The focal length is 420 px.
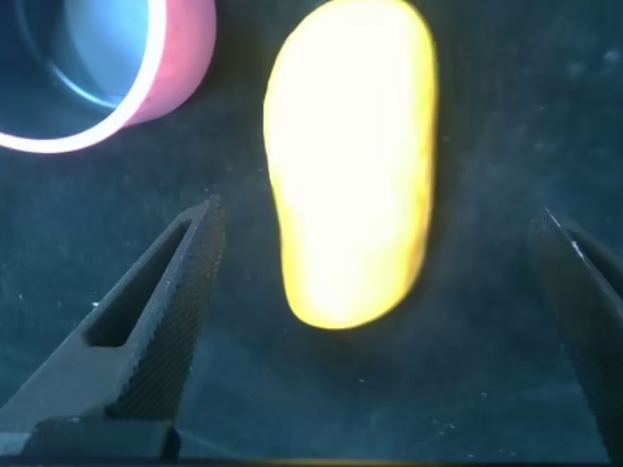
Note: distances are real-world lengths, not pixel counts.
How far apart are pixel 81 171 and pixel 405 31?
0.486 feet

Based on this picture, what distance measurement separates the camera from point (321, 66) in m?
0.121

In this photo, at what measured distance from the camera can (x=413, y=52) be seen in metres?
0.116

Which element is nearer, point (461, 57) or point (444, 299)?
point (461, 57)

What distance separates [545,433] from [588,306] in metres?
0.158

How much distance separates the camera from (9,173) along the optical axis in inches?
7.64

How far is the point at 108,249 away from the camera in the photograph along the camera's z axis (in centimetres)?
20.3

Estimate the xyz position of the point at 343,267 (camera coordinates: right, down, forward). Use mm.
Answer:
(11, 12, 142)

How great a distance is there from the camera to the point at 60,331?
0.224 metres

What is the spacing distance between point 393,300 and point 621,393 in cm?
8.0

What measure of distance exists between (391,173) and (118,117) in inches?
3.13

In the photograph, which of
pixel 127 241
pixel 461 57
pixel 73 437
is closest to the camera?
pixel 73 437

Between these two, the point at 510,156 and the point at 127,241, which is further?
the point at 127,241

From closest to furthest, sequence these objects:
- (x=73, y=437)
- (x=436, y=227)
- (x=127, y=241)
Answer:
(x=73, y=437)
(x=436, y=227)
(x=127, y=241)

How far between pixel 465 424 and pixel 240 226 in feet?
0.503

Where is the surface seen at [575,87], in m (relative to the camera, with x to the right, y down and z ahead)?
(0.099, -0.055, 0.150)

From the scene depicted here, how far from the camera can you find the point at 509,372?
0.198 m

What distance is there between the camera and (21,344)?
23.0cm

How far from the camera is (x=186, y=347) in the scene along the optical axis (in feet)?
0.330

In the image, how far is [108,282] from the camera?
8.25 inches

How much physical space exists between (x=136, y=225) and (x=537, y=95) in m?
0.175

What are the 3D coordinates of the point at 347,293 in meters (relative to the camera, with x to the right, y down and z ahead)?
(0.013, 0.021, 0.147)

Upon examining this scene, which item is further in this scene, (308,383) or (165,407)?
(308,383)
